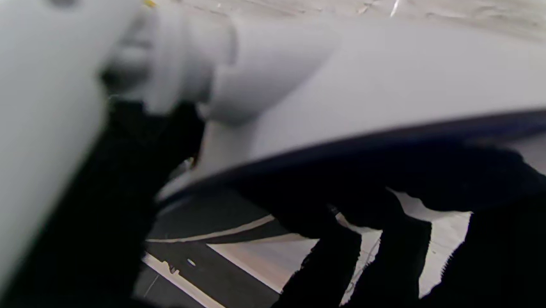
**Question:** Please tell me the depth of the spot at pixel [270, 9] as seen from the camera. Measure in cm.
**Answer:** ~15.5 centimeters

**Question:** Estimate the real-world distance between the spot at pixel [284, 8] and the spot at pixel [429, 257]. Measure in cm.
**Answer:** ~18.3 centimeters

**Question:** Checking: how far is the spot at pixel [429, 257] from my camera right now, in cm?
**Answer:** ~22.6 centimeters

**Question:** Which is the far one, the spot at pixel [256, 6] or the spot at pixel [433, 264]?
**Answer:** the spot at pixel [433, 264]

**Question:** Please tell me the depth of the spot at pixel [284, 8] as seen from the camera. Measure in cm.
**Answer:** ~15.0 centimeters

